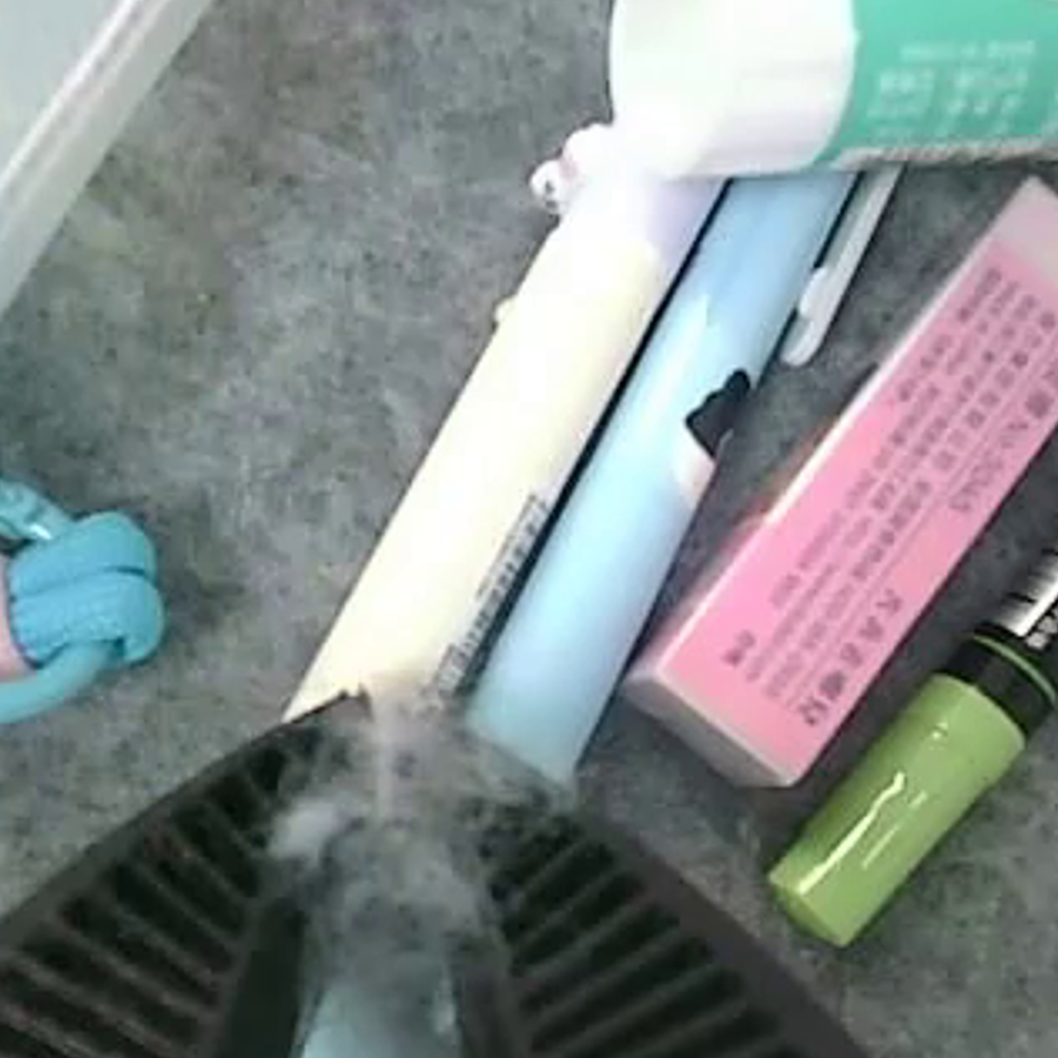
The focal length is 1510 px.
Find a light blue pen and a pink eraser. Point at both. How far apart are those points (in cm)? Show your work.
Light blue pen: at (651, 493), depth ≈ 13.7 cm
Pink eraser: at (892, 487), depth ≈ 13.5 cm
Offset across the image ≈ 2.1 cm
Depth offset = 13.7 − 13.5 = 0.2 cm
Straight-line distance = √(offset across the image² + depth offset²) = √(2.1² + 0.2²) = 2.1 cm
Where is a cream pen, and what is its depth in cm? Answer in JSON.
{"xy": [534, 423], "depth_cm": 13.6}
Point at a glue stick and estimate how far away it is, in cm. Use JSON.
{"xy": [1002, 41], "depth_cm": 12.7}
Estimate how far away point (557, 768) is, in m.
0.14
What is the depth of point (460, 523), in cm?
13.4
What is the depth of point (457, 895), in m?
0.11
